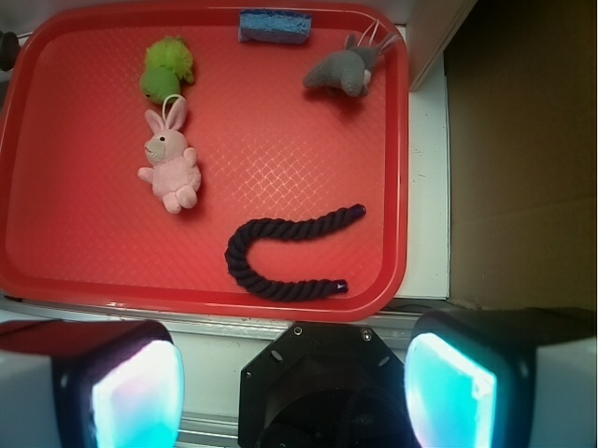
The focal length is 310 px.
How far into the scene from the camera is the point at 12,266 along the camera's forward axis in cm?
28.8

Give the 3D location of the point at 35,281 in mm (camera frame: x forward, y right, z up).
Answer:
(284, -243, -52)

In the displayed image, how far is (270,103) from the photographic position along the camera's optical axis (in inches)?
11.85

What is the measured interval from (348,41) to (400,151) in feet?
0.410

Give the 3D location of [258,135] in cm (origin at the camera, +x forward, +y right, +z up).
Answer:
(29.7, -2.5, 9.0)

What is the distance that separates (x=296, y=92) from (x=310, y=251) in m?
0.157

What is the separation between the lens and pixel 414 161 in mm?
300

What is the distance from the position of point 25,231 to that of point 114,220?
0.319ft

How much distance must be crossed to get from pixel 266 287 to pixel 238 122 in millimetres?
160

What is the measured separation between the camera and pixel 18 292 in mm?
278

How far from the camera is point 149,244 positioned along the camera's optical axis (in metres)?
0.288

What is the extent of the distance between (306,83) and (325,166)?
0.268ft

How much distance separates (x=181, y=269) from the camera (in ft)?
0.933

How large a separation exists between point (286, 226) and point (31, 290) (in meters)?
0.252

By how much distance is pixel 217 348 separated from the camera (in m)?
0.277

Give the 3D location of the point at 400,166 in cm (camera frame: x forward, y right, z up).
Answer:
(28.0, 10.7, 5.7)

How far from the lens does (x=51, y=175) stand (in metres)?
0.297

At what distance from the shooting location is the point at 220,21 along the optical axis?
1.005 feet
